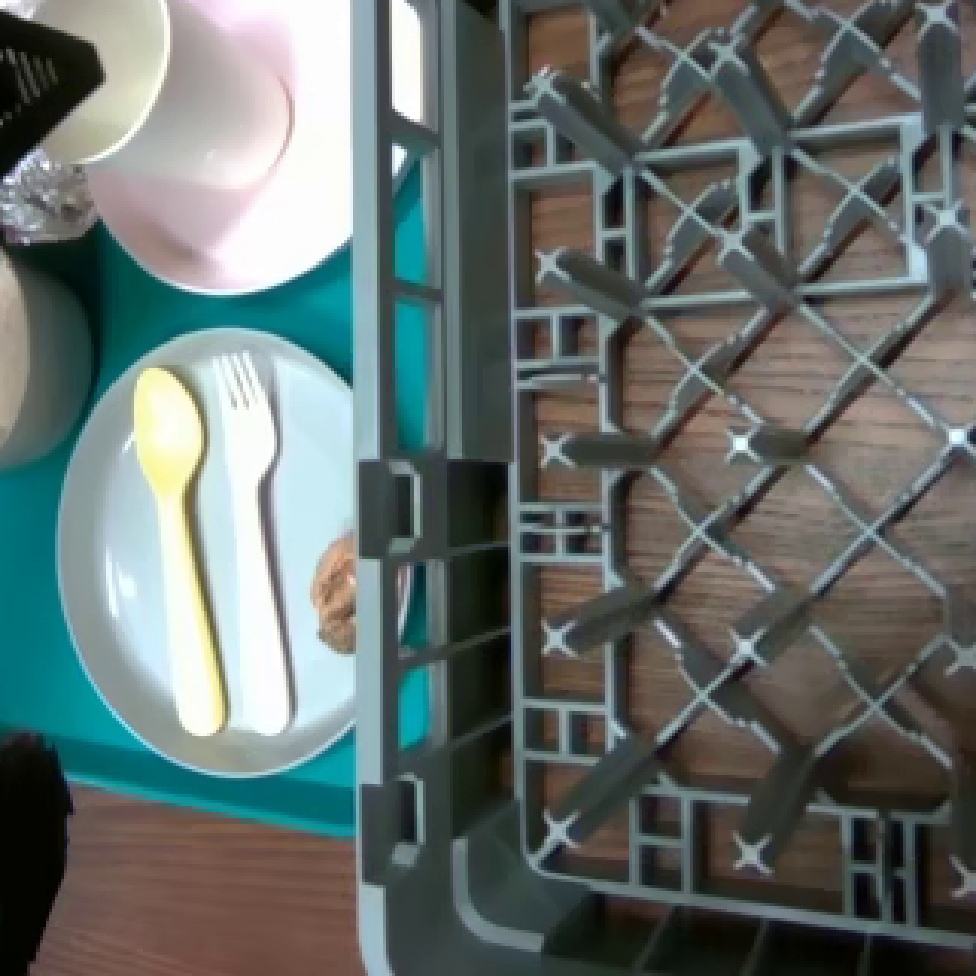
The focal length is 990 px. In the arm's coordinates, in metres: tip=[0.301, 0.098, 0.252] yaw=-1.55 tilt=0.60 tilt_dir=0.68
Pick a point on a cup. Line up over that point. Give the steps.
Cup: pixel (183, 120)
Spot straight below the gripper: (822, 557)
Error right in the picture: about -0.220 m
Error up in the picture: about 0.157 m
Picture right, in the arm's axes = (cos(yaw), sin(yaw)) = (cos(-1.55), sin(-1.55)) = (0.021, -1.000)
Picture up, in the arm's axes = (-sin(yaw), cos(yaw)) = (1.000, 0.021)
Move = error right * picture right + error up * picture up = -0.220 * (0.021, -1.000) + 0.157 * (1.000, 0.021) = (0.152, 0.223) m
Goal = tip + move = (0.301, 0.098) + (0.152, 0.223) = (0.453, 0.321) m
Length of the move = sqrt(0.152^2 + 0.223^2) = 0.270 m
Lined up before the move (within 0.02 m)? 0.270 >= 0.02, so no
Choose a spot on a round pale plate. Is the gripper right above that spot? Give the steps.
Round pale plate: pixel (110, 585)
Spot straight below the gripper: (822, 557)
Error right in the picture: about -0.317 m
Error up in the picture: about -0.027 m
Picture right, in the arm's axes = (cos(yaw), sin(yaw)) = (cos(-1.55), sin(-1.55)) = (0.021, -1.000)
Picture up, in the arm's axes = (-sin(yaw), cos(yaw)) = (1.000, 0.021)
Move = error right * picture right + error up * picture up = -0.317 * (0.021, -1.000) + (-0.027) * (1.000, 0.021) = (-0.034, 0.316) m
Goal = tip + move = (0.301, 0.098) + (-0.034, 0.316) = (0.267, 0.414) m
Length of the move = sqrt((-0.034)^2 + 0.316^2) = 0.318 m
Lined up (within 0.02 m)? 0.318 >= 0.02, so no
